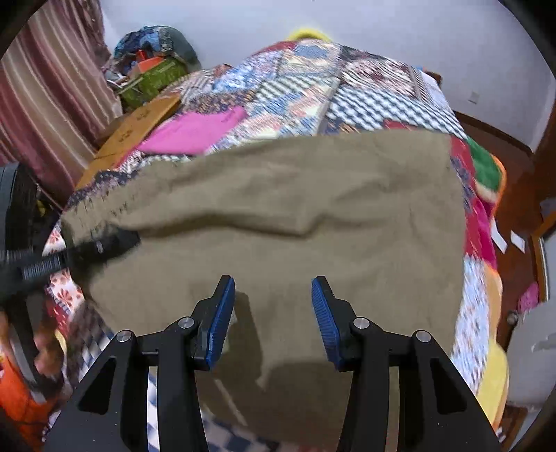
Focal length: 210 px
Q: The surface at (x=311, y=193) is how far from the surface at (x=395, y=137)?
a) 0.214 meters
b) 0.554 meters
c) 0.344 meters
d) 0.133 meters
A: d)
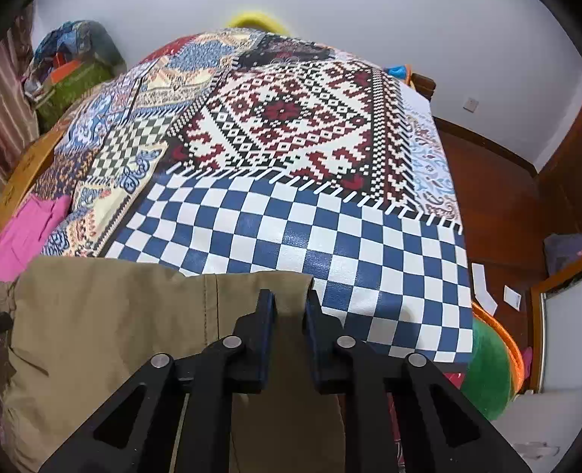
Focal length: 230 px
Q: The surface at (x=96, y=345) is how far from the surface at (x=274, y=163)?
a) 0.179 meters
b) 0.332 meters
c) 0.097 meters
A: a)
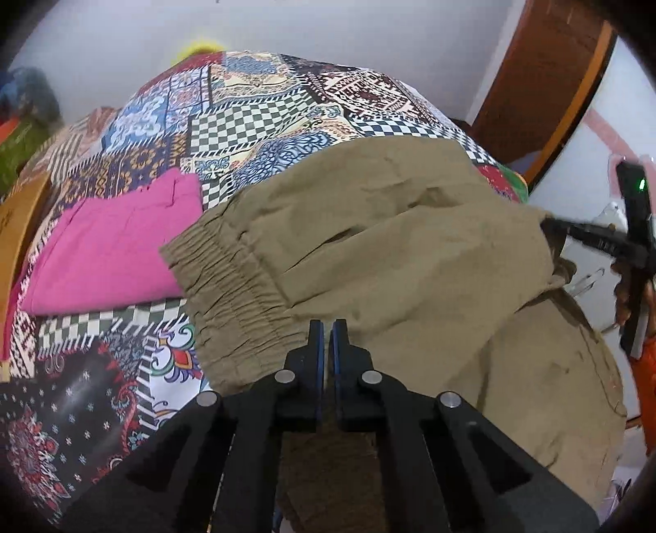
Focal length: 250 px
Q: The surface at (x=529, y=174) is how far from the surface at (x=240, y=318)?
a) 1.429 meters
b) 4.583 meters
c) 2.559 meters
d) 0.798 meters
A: a)
